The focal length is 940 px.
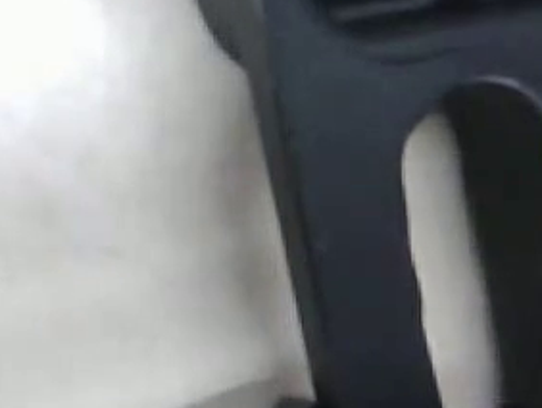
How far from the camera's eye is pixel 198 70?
5.16 inches

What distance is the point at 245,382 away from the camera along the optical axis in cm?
13.5

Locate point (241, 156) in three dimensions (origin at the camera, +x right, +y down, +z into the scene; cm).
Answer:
(-0.4, -0.7, 13.4)

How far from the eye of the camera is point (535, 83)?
4.88 inches

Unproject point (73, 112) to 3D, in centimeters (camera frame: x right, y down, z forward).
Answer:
(-2.5, -1.2, 12.5)

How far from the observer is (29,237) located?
0.124 m

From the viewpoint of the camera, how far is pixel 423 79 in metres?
0.113

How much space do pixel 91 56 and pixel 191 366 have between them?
0.043 metres

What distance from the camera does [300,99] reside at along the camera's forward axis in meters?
0.106

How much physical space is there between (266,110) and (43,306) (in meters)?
0.040

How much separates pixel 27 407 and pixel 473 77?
0.231ft

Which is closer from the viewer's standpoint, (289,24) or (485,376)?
(289,24)

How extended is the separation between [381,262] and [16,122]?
49 mm

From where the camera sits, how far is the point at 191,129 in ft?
0.430

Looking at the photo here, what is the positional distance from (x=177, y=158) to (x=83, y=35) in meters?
0.020

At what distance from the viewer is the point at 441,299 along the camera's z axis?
141 millimetres

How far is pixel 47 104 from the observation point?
0.407 ft

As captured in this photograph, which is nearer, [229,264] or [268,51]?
[268,51]

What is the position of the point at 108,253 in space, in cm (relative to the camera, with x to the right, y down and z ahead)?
(-2.1, 0.6, 12.8)

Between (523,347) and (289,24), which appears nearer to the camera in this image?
(289,24)
